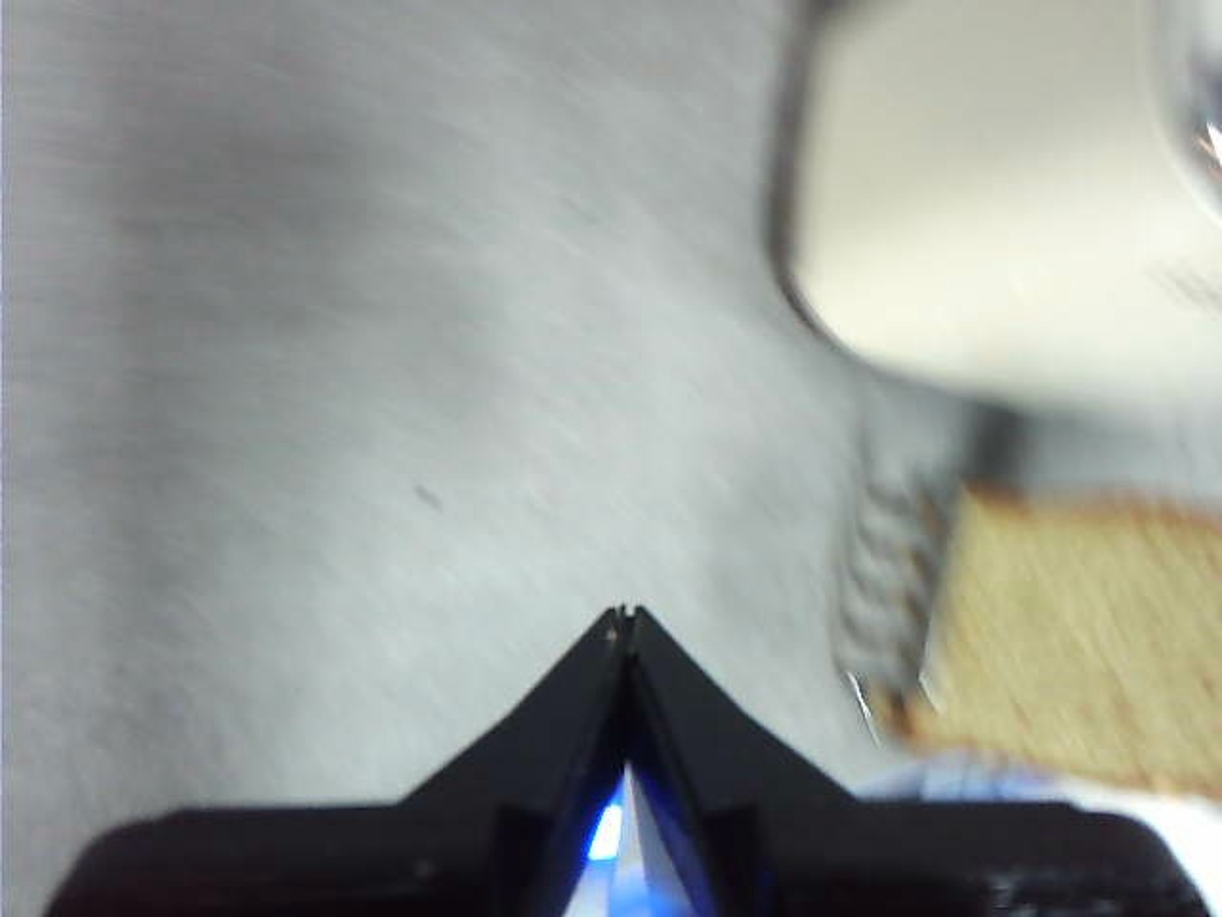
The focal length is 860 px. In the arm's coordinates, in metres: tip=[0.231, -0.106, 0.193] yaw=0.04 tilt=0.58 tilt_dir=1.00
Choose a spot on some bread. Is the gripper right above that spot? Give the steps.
Bread: pixel (1075, 663)
Going straight down, the gripper lands at: (443, 592)
Gap right in the picture ≈ 0.218 m
Gap up in the picture ≈ -0.029 m
Picture right, in the arm's axes = (cos(yaw), sin(yaw)) = (cos(0.04), sin(0.04)) = (0.999, 0.040)
Picture up, in the arm's axes = (-sin(yaw), cos(yaw)) = (-0.040, 0.999)
Move = gap right × picture right + gap up × picture up = 0.218 × (0.999, 0.040) + (-0.029) × (-0.040, 0.999) = (0.219, -0.020) m
New position = tip + move = (0.231, -0.106) + (0.219, -0.020) = (0.450, -0.126) m
Distance to move = √(0.219² + (-0.020)²) = 0.220 m
Lined up (within 0.02 m)? 0.220 ≥ 0.02, so no
